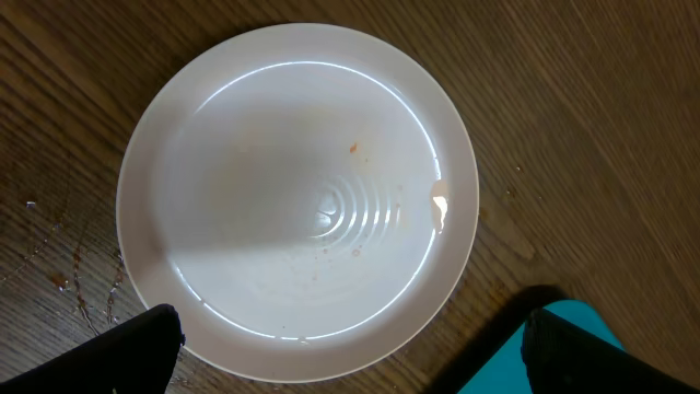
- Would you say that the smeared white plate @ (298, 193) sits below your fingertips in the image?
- No.
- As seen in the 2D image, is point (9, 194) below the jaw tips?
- No.
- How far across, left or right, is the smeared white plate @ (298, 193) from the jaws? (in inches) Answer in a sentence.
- The horizontal offset in the image from the tool tip to the smeared white plate is 1.2 inches to the left.
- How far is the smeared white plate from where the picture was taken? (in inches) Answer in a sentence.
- The estimated depth of the smeared white plate from the camera is 7.9 inches.
